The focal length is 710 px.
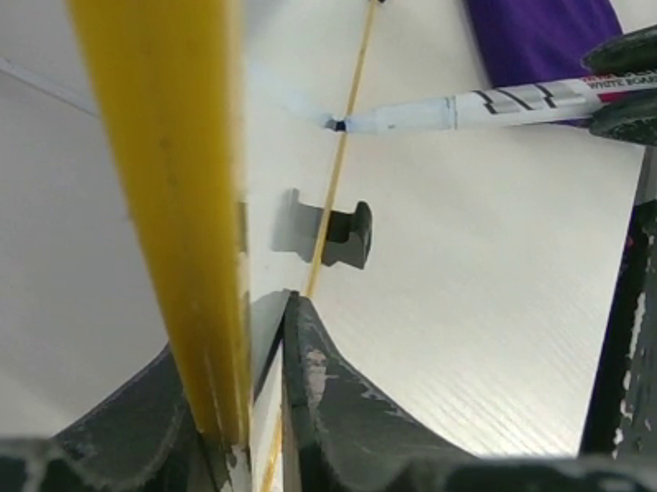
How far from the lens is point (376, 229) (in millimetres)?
312

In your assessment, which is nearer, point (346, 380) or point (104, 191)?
point (346, 380)

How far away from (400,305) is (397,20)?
14.9cm

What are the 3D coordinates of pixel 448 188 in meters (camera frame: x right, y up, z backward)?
(0.057, 0.028, -0.349)

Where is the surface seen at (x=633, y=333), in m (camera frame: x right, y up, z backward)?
(0.166, -0.048, -0.411)

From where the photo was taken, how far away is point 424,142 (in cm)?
34.7

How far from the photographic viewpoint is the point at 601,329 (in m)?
0.395

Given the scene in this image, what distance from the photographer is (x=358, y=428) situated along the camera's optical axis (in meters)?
0.081

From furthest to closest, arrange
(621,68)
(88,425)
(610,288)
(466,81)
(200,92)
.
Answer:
(610,288), (466,81), (621,68), (88,425), (200,92)

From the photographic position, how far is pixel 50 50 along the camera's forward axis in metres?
0.239

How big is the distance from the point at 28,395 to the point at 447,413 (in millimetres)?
174

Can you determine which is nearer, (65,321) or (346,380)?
(346,380)

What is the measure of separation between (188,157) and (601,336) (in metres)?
0.375

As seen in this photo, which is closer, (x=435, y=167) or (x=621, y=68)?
(x=621, y=68)

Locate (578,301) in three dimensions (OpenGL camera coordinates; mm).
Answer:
(130, -29, -390)

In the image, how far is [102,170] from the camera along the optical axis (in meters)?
0.240

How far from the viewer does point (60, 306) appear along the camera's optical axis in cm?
21.8

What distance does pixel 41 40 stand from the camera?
23.8 centimetres

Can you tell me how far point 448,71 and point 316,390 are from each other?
30.9 centimetres

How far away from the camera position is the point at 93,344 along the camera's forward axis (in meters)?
0.221

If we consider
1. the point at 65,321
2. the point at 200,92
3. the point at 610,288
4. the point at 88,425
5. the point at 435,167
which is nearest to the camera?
the point at 200,92

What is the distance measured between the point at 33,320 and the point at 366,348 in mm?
133

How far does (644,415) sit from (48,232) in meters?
0.323
